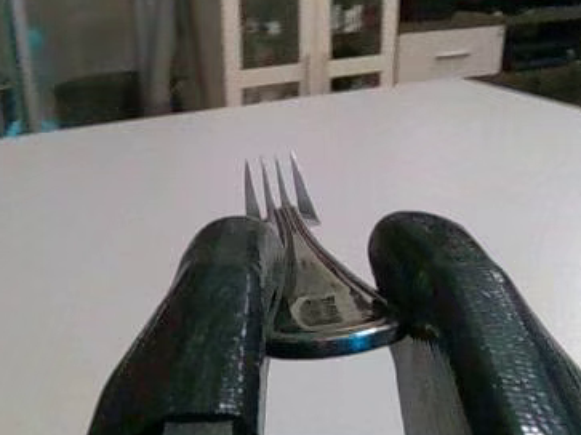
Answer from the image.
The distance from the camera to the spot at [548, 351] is 2.7 in.
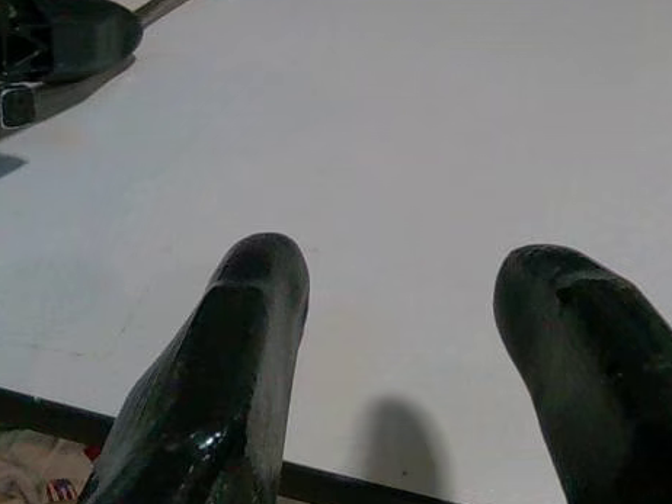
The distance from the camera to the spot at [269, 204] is 7.3 in.
